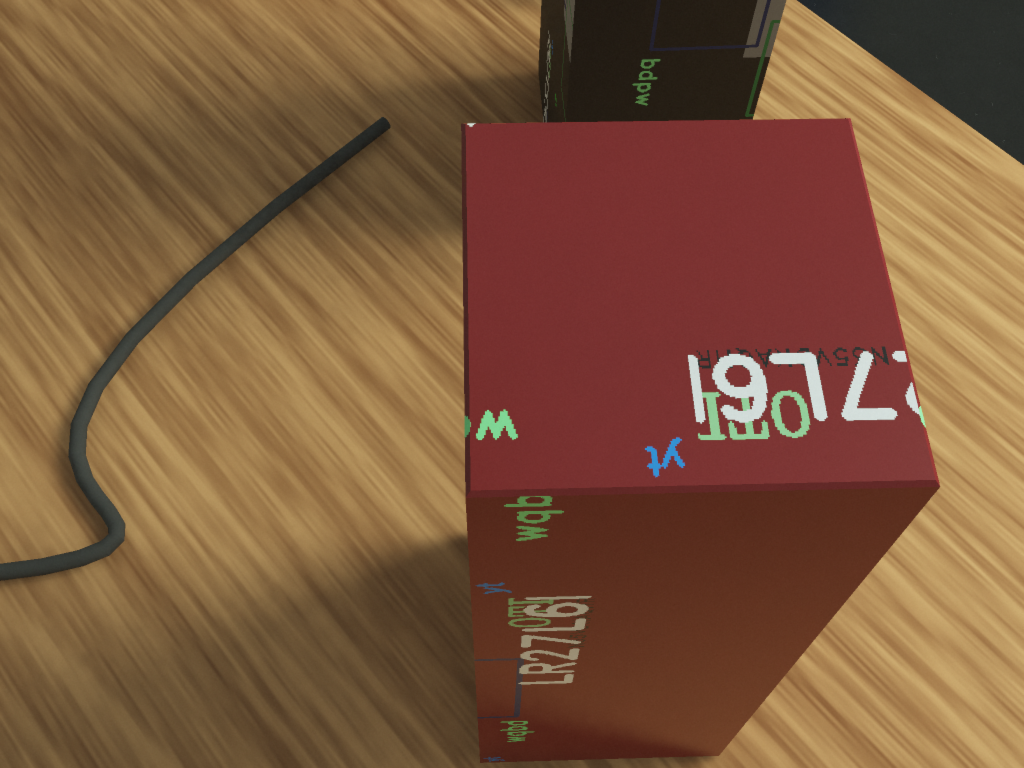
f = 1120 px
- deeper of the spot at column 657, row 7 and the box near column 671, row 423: spot at column 657, row 7
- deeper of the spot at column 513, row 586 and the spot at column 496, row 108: spot at column 496, row 108
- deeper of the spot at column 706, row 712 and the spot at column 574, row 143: spot at column 706, row 712
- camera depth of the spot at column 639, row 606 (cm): 20.8
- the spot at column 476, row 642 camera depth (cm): 22.5
